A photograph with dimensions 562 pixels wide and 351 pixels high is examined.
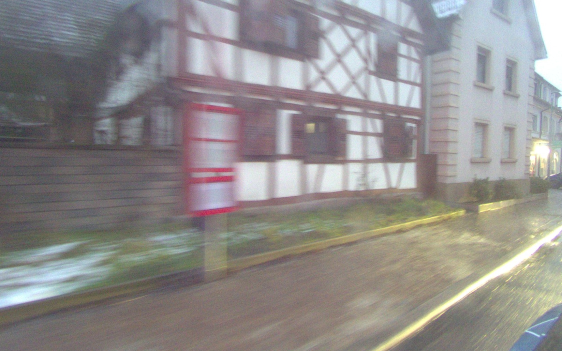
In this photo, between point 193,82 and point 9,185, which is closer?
point 9,185

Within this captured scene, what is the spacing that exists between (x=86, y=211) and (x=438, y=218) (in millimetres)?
7746

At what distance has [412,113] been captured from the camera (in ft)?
34.3

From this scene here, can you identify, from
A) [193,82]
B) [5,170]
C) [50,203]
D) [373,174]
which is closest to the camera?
[5,170]

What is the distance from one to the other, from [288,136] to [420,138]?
21.5 ft

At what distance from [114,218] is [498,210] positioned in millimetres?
11252

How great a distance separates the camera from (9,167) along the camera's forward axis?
4.67 meters

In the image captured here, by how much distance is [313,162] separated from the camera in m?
8.01

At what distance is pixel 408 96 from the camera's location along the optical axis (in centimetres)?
1014

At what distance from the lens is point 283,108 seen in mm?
7513

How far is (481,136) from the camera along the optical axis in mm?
12961

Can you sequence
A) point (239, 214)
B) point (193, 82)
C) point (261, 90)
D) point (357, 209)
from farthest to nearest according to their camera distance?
point (357, 209)
point (261, 90)
point (239, 214)
point (193, 82)

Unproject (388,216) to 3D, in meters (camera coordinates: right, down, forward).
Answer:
(2.38, 0.87, 7.65)

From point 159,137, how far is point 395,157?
22.4ft

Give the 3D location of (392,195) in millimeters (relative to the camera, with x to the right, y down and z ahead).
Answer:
(2785, 471, 8704)

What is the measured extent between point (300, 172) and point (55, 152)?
189 inches

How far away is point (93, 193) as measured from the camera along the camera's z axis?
5.34 metres

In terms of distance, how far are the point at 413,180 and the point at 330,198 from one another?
3734 mm

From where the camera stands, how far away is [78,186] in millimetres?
5212

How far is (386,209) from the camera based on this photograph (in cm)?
850

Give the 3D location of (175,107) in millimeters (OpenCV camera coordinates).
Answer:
(-1858, -1153, 5810)

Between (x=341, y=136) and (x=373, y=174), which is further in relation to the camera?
(x=373, y=174)

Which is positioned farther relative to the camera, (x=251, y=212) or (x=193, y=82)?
(x=251, y=212)
